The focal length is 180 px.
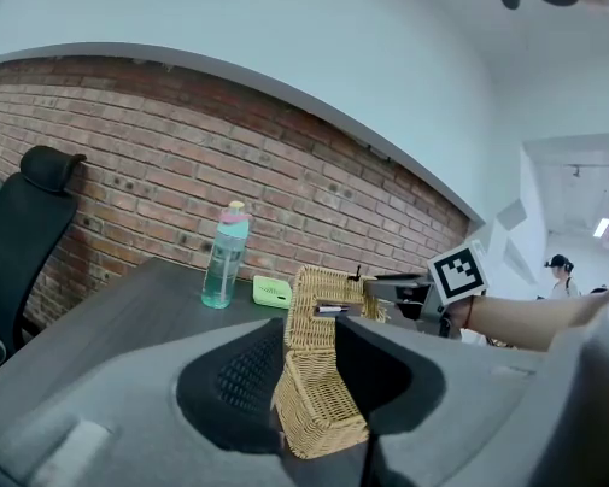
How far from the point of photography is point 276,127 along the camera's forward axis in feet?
1.945

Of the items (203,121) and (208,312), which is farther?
(203,121)

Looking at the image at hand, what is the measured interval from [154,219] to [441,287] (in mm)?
790

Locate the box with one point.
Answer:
(320, 406)

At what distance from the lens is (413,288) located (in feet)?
0.796

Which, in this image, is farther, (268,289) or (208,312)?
(268,289)

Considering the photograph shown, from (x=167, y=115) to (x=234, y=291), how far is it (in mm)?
663

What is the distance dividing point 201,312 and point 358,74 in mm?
920

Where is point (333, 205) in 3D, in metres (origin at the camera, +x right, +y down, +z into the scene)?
(0.117, -0.154, 0.718)

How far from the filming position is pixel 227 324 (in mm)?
394

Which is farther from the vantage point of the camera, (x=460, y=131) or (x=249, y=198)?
(x=460, y=131)

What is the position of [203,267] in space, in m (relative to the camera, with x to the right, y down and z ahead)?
(-0.366, 0.088, 0.617)

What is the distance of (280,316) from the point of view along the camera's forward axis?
20.15 inches

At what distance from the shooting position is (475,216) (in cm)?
90.5

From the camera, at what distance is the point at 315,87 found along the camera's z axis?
472 millimetres

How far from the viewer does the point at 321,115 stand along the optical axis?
22.21 inches

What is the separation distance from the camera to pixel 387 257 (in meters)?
0.854

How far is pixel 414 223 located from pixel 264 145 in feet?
2.697
